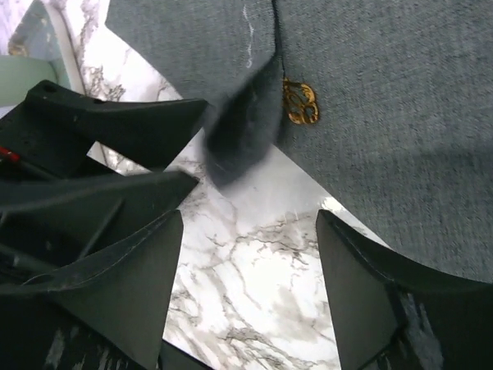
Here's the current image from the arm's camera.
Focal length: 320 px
Input: To grab the cloth at 409,61, do I steer left or right?
Output: right
Input: At what distance from the camera does the cloth at 409,61 appear in centimetres?
Output: around 15.5 cm
